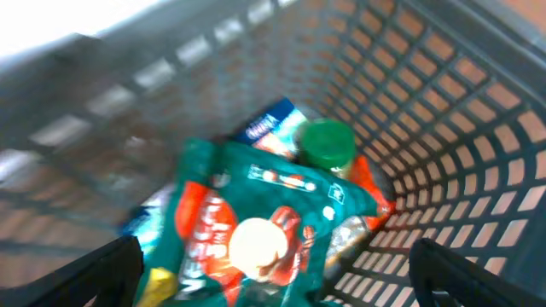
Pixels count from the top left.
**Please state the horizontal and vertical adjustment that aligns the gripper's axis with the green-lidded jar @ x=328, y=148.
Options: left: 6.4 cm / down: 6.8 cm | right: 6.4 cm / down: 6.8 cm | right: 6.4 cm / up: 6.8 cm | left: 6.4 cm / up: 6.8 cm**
right: 6.4 cm / down: 6.8 cm

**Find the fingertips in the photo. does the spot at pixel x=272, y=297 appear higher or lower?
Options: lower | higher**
lower

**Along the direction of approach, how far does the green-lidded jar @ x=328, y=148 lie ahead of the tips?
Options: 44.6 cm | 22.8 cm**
22.8 cm

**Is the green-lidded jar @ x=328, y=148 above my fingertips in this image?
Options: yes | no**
yes

